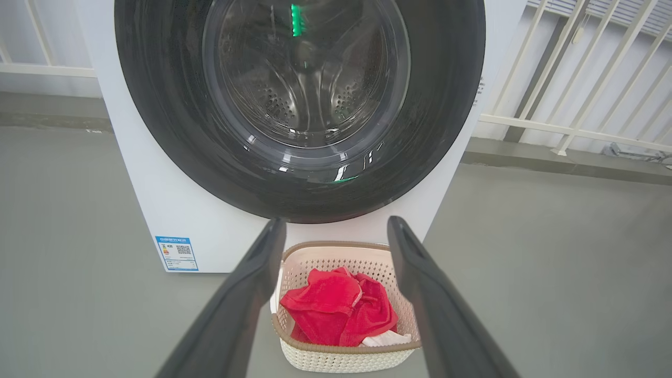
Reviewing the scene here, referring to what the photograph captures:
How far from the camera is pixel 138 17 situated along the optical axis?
28.2 centimetres

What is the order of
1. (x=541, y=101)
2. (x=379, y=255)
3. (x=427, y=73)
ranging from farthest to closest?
(x=541, y=101) → (x=379, y=255) → (x=427, y=73)

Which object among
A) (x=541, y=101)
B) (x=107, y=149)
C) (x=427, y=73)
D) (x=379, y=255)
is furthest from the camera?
(x=541, y=101)

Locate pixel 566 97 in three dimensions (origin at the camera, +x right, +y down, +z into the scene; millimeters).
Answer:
(1195, -457, 1305)

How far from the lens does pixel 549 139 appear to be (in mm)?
1506

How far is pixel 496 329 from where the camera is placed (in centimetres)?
55.5

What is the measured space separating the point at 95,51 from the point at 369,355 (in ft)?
1.848

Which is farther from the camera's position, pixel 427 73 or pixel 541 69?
pixel 541 69

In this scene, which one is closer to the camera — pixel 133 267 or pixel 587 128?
pixel 133 267

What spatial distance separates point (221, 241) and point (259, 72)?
1.087 ft

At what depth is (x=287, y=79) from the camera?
407 millimetres

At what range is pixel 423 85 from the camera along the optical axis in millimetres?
369

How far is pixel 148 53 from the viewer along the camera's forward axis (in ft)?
1.001

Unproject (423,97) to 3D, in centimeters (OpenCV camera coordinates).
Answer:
(12.7, -12.6, 37.6)

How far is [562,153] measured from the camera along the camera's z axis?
145.8 cm

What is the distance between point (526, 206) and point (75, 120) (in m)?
1.810

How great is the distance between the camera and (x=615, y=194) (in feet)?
4.054

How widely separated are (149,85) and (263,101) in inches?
6.10

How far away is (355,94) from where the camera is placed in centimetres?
42.0

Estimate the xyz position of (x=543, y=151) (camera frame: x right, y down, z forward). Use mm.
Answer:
(1182, -188, 1452)

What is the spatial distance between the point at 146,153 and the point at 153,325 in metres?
0.325

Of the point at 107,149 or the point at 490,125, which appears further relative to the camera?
the point at 490,125

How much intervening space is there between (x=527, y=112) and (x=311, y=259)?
144.8 cm
